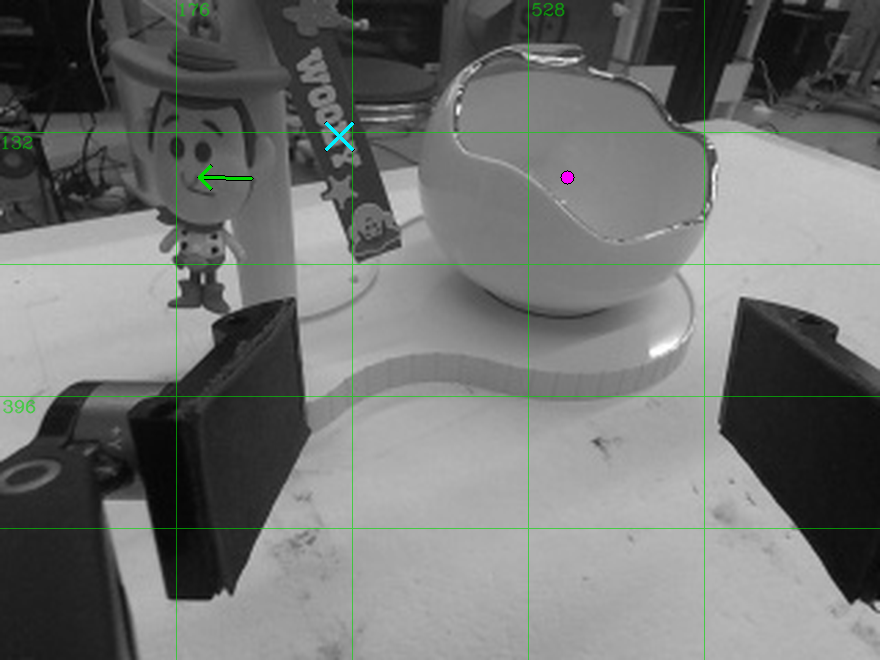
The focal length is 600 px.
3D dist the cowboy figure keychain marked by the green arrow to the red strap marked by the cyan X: 4.2 centimetres
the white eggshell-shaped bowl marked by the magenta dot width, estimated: 12.8 centimetres
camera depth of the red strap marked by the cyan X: 17.3 centimetres
